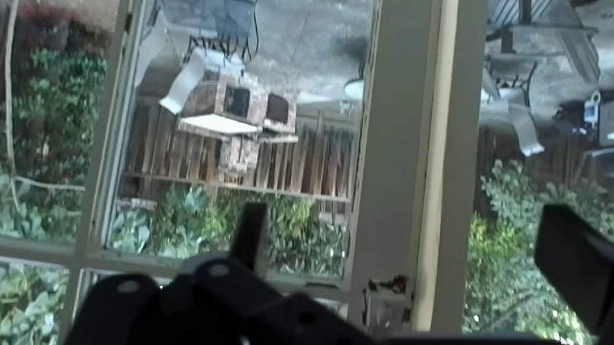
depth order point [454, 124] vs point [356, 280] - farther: point [454, 124]
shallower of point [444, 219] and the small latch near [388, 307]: small latch near [388, 307]
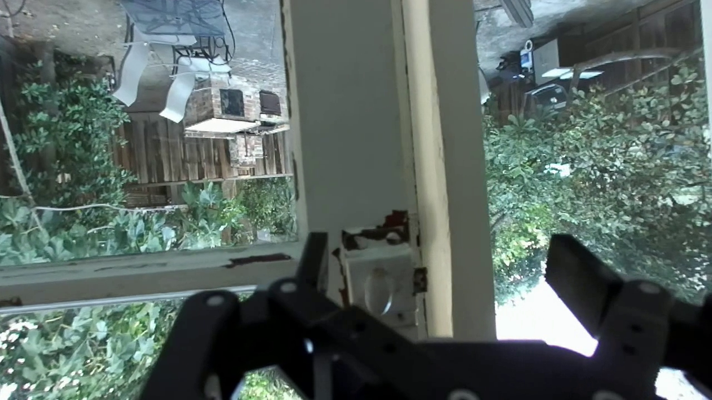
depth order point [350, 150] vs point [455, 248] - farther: point [455, 248]
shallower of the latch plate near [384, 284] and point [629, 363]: point [629, 363]
